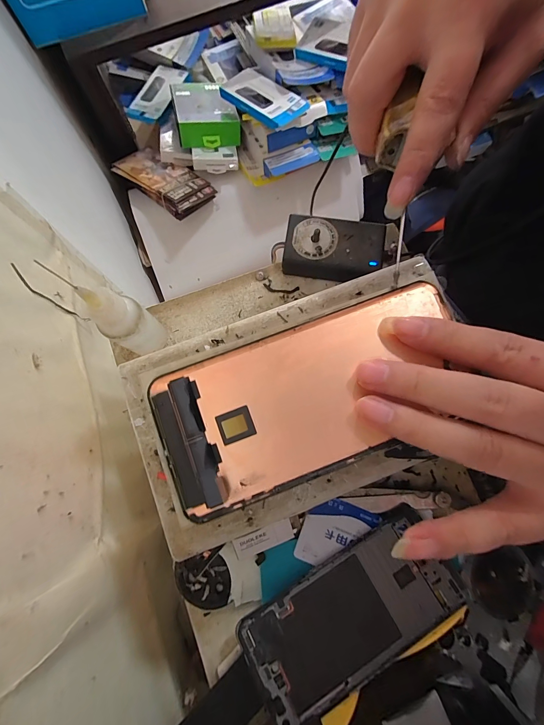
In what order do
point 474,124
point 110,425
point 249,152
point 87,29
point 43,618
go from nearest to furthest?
point 474,124 < point 43,618 < point 110,425 < point 87,29 < point 249,152

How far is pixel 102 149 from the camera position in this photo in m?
0.76

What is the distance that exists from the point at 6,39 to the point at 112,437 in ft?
2.33

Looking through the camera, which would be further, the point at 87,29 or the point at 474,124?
the point at 87,29

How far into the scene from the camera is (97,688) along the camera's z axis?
0.23m

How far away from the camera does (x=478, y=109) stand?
0.17 meters

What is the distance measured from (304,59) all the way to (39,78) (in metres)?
0.55

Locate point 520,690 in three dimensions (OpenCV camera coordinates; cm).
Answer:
(20.1, 26.5, 25.6)

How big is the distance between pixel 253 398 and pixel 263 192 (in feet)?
2.60

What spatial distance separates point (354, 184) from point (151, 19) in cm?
54.4

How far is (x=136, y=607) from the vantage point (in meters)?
0.29

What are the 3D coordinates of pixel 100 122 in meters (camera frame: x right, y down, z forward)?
(-0.390, -0.545, 0.722)

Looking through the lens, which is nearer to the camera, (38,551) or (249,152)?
(38,551)

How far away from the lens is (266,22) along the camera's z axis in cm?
74.4

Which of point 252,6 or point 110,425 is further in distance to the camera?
point 252,6

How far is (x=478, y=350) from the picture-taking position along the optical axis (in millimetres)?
150

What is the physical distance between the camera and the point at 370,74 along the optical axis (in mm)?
168

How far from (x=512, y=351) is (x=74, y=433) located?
0.34 m

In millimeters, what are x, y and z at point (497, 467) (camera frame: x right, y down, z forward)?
(97, 45, 136)

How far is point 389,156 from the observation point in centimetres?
19.0

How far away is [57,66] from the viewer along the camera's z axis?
62.8cm

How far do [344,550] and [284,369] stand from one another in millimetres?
175

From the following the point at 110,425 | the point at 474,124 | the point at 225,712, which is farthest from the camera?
the point at 110,425
